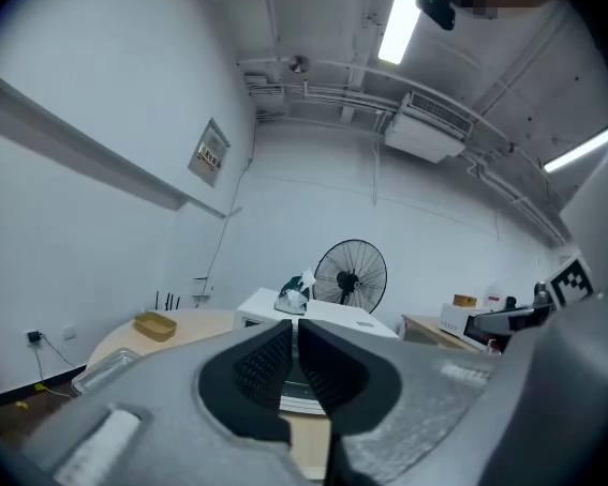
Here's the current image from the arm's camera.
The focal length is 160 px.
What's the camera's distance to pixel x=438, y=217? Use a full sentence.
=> Along the camera's viewing axis, pixel x=438, y=217 is 1.918 meters out.
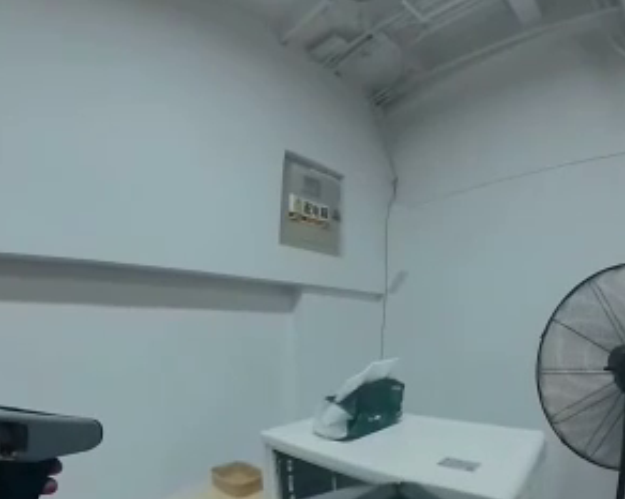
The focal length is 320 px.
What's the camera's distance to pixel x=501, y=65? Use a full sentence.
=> Along the camera's viewing axis, pixel x=501, y=65 is 1.892 meters out.
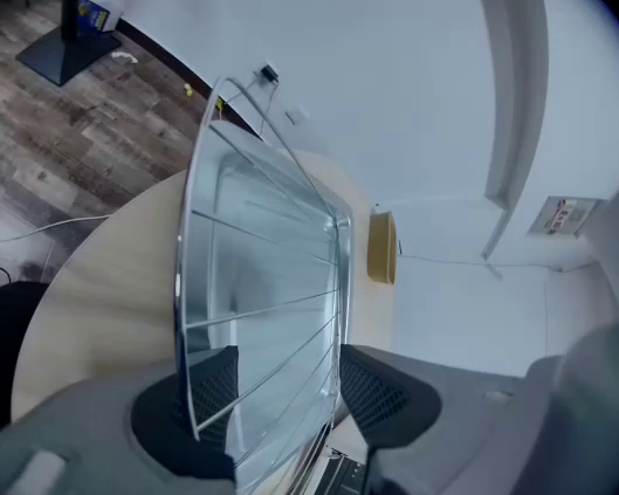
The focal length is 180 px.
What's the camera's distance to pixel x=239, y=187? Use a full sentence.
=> Along the camera's viewing axis, pixel x=239, y=187 is 0.114 meters out.
